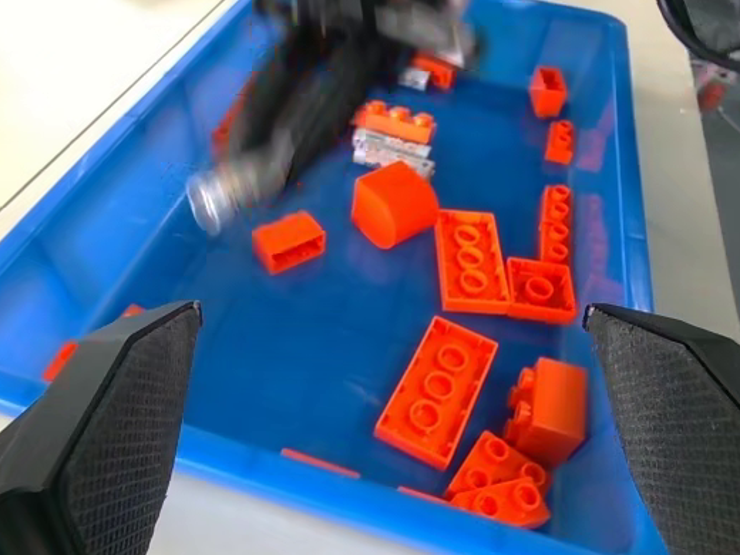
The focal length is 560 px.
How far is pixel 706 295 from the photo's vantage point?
291 millimetres

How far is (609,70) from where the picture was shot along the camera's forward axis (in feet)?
1.054

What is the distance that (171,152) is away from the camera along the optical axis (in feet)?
0.883

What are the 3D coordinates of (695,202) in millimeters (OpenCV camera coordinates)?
(195, -45, 341)

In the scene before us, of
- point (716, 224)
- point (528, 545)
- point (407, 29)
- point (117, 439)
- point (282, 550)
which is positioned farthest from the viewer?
point (716, 224)

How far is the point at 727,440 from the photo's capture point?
6.7 cm

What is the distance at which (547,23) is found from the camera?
367 millimetres

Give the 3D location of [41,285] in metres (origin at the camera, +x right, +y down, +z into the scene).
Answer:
(-0.122, 0.003, 0.200)

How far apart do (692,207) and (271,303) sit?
257 millimetres

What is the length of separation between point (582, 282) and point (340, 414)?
124 millimetres

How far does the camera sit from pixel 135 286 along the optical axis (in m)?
0.248

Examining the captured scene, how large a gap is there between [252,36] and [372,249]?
0.541ft

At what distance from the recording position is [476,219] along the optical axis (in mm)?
288

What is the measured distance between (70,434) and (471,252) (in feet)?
0.754

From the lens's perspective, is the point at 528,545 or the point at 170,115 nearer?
the point at 528,545

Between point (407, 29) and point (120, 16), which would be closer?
point (407, 29)

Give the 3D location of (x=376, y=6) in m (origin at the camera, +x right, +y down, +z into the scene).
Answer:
(0.002, -0.106, 0.217)

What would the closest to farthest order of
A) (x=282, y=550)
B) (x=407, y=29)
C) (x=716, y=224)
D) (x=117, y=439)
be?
(x=117, y=439), (x=282, y=550), (x=407, y=29), (x=716, y=224)

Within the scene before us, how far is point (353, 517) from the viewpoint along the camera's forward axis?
15.0 centimetres

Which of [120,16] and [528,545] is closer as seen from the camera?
[528,545]

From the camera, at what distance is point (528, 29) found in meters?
0.371

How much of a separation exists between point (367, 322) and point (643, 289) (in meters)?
0.111
